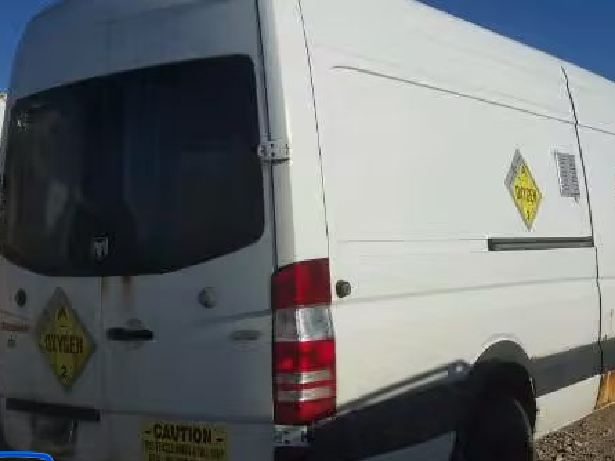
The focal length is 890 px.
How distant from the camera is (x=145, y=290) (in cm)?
371

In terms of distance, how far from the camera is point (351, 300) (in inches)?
139

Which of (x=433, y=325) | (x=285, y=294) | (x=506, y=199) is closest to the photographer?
(x=285, y=294)

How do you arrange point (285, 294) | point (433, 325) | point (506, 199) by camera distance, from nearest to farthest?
1. point (285, 294)
2. point (433, 325)
3. point (506, 199)

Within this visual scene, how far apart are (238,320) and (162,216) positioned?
23.7 inches

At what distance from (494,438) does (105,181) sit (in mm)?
2257

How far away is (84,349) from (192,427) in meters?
0.70

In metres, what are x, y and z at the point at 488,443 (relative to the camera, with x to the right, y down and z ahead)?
(0.90, 1.06, 4.36)

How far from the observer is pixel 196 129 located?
369cm

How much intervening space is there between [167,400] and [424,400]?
1.11 meters

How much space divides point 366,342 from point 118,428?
114 cm

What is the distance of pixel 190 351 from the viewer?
11.7ft

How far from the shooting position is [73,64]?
419 cm

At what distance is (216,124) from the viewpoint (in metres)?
3.63

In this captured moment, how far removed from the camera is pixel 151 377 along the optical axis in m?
3.70

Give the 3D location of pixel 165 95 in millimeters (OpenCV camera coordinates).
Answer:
(-597, -566, 3788)

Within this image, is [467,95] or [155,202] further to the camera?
[467,95]

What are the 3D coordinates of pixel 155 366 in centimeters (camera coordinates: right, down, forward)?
(-62, 56, 368)

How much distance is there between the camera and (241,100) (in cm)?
355

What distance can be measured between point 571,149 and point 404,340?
2.36 meters

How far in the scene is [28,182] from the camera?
437 cm

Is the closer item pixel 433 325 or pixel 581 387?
pixel 433 325
